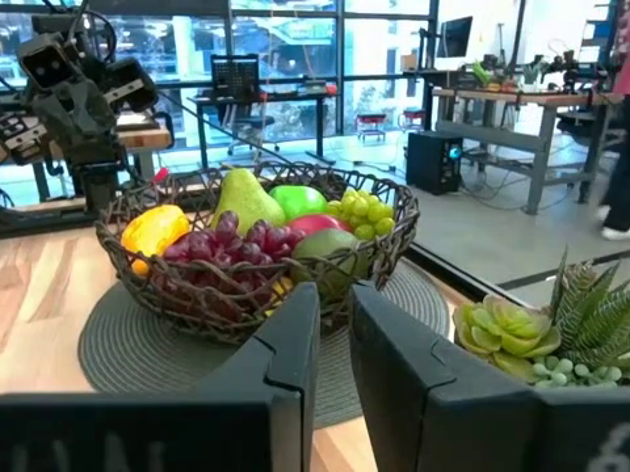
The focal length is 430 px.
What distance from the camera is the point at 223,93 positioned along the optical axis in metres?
4.26

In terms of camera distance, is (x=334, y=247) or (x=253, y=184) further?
(x=253, y=184)

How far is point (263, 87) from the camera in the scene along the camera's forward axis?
451.5 cm

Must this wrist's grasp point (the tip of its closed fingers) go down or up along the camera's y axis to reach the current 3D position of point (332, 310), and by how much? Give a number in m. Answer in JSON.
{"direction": "down", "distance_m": 0.044}

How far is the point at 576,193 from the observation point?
11.554ft

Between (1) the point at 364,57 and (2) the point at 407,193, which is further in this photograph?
(1) the point at 364,57

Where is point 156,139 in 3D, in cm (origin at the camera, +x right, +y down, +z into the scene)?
(-63.9, -39.0, 170.6)

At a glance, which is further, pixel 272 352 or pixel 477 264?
pixel 477 264

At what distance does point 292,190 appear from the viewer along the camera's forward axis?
0.50 m

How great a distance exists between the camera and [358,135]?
502.3cm

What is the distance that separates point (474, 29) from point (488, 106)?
0.93m

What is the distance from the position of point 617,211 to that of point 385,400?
3.16 metres

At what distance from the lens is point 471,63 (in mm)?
3642

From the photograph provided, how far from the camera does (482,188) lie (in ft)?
12.19

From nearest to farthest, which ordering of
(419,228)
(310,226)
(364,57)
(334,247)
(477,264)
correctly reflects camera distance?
1. (334,247)
2. (310,226)
3. (477,264)
4. (419,228)
5. (364,57)

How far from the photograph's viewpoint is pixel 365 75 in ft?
16.01

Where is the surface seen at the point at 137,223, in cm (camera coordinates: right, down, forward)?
(-17.2, -1.2, 40.8)

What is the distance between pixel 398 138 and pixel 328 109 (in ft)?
3.03

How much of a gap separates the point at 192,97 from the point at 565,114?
3.37 metres

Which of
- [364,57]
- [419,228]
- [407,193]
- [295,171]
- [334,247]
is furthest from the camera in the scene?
[364,57]

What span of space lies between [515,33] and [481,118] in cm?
85.3

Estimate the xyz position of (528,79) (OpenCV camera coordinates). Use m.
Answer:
(1.665, -1.226, 3.360)

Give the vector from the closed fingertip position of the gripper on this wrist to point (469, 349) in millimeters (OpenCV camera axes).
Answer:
(96, 58, 181)

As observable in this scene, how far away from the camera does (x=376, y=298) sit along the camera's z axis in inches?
3.76

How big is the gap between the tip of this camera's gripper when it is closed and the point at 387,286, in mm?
381

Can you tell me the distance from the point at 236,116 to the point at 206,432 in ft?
15.40

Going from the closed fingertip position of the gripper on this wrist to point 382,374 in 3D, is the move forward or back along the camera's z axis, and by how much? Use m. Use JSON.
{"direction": "back", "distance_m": 0.031}
